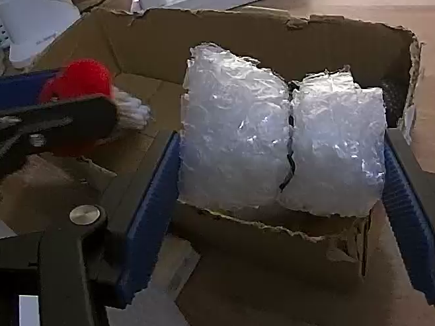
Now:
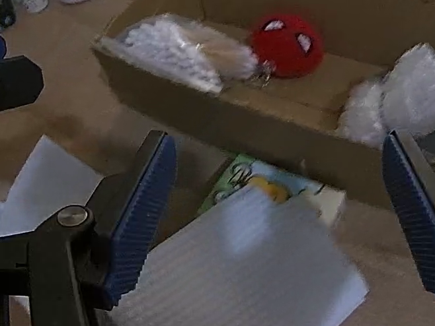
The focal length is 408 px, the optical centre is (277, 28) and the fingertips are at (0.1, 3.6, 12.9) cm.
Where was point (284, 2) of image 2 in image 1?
[174, 49]
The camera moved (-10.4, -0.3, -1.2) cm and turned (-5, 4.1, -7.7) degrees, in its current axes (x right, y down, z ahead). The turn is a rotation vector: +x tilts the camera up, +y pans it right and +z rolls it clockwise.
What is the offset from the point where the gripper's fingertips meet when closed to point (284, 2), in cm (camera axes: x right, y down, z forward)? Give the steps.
Match in image 1: (174, 49)
Lens distortion: small
Without the rotation = (174, 49) rotated by (5, -4.1, 7.7) degrees = (143, -3)
Shift in x = 143 - 284 = -141 px
Pixels from centre = 143 - 277 = -134 px
Depth = (focal length · move right - pixels from centre · move ahead) / shift = (408 · (-10.4) - (-134) · (-1.2)) / (-141) = (-4243.2 - 160.8) / (-141) = -4404 / (-141) = 31.2 cm
Right of the camera = (x - centre x) · depth / focal length = (284 - 277) · 31.2 / 408 = 0.5 cm
Down from the camera = (y - centre y) · depth / focal length = (2 - 28) · 31.2 / 408 = -2.0 cm
From the fingertips = (right, down, depth) - fingertips = (0.5, -2.0, 31.2) - (0.1, 3.6, 12.9) = (0.4, -5.6, 18.3) cm
If I closed now, would that point be between the fingertips? no
